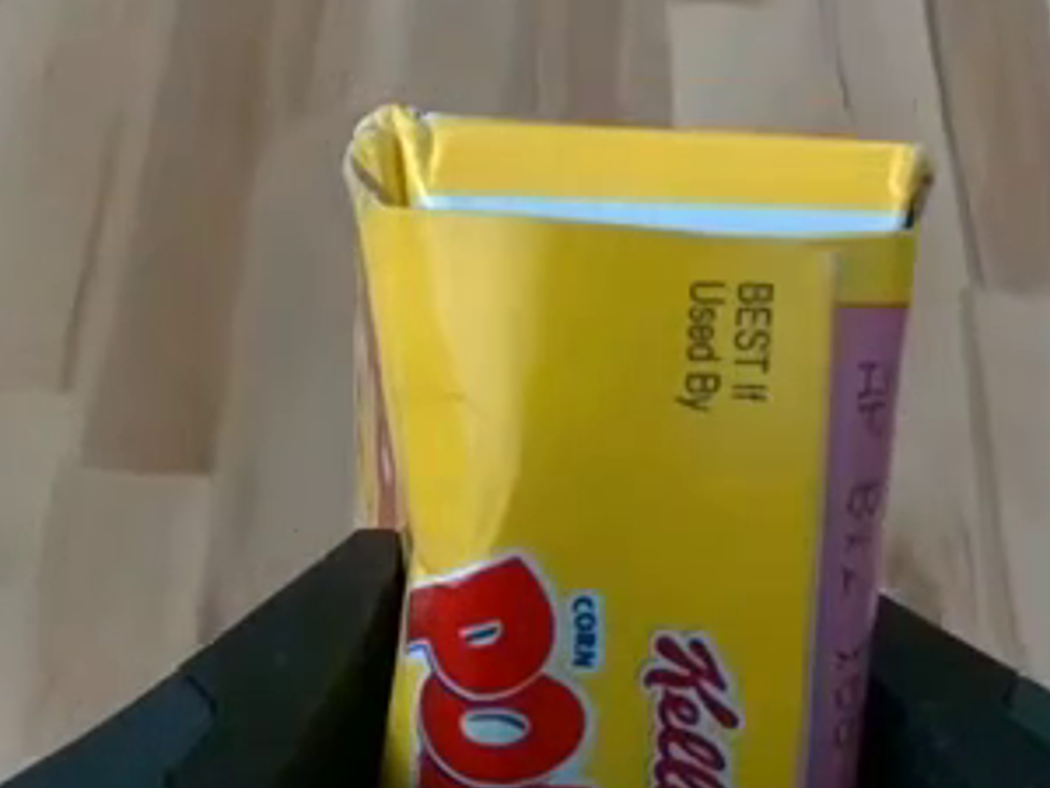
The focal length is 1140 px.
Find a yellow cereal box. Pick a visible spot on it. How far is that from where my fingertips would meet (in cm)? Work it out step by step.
Where the fingertips would meet: pixel (579, 587), depth ≈ 11.0 cm
Yellow cereal box: pixel (642, 285), depth ≈ 6.3 cm
Ahead = object depth − fingertip depth = 6.3 − 11.0 = -4.7 cm
Right of the fingertips ≈ -0.1 cm
Down from the fingertips ≈ -2.5 cm
Straight-line distance = √(ahead² + right² + down²) = √((-4.7)² + (-0.1)² + (-2.5)²) = 5.3 cm
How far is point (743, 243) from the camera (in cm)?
6.3
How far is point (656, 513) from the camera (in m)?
0.065
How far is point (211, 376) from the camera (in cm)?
33.2
